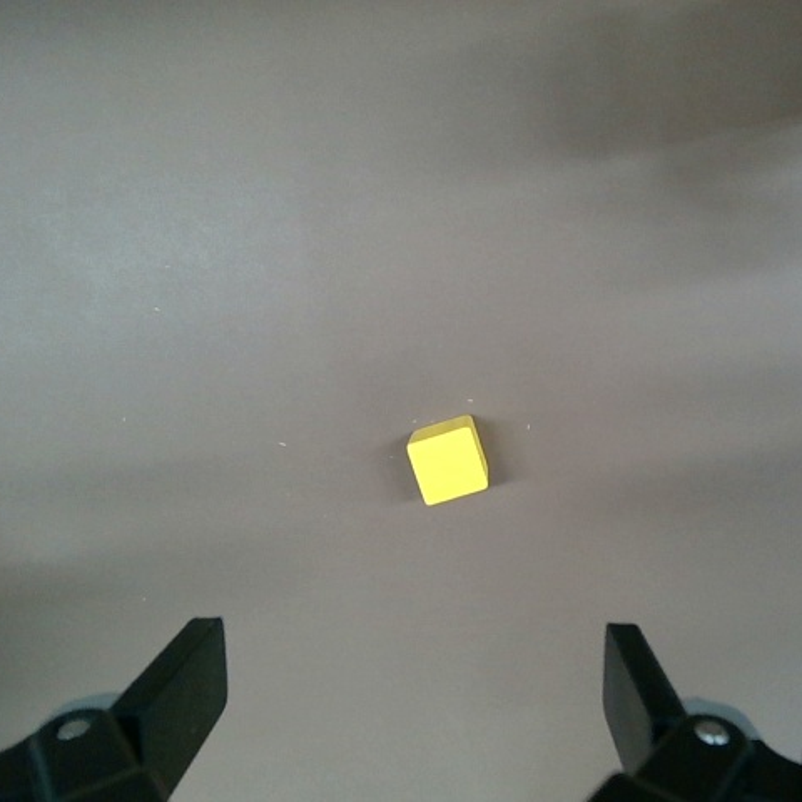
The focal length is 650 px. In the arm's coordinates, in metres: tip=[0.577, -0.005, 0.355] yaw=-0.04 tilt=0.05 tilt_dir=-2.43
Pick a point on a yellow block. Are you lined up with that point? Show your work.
Yellow block: pixel (446, 455)
Spot straight below the gripper: (461, 414)
Gap right in the picture ≈ -0.010 m
Gap up in the picture ≈ -0.024 m
Picture right, in the arm's axes = (cos(yaw), sin(yaw)) = (cos(-0.04), sin(-0.04)) = (0.999, -0.040)
Picture up, in the arm's axes = (-sin(yaw), cos(yaw)) = (0.040, 0.999)
Move = gap right * picture right + gap up * picture up = -0.010 * (0.999, -0.040) + (-0.024) * (0.040, 0.999) = (-0.011, -0.024) m
Goal = tip + move = (0.577, -0.005) + (-0.011, -0.024) = (0.566, -0.029) m
Distance to move = sqrt((-0.011)^2 + (-0.024)^2) = 0.026 m
Lined up (within 0.02 m)? 0.026 >= 0.02, so no
